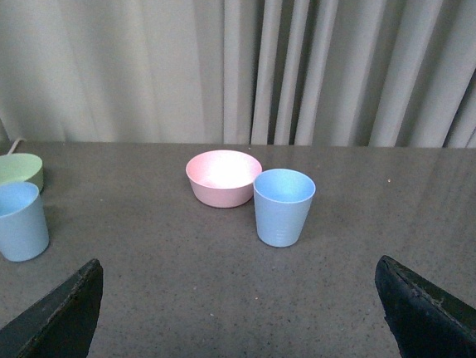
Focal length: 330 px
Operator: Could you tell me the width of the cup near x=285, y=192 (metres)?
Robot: Approximately 0.065 metres.
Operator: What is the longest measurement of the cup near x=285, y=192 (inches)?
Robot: Approximately 4.0 inches.
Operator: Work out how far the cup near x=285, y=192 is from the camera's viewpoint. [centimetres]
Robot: Approximately 45.1 centimetres.
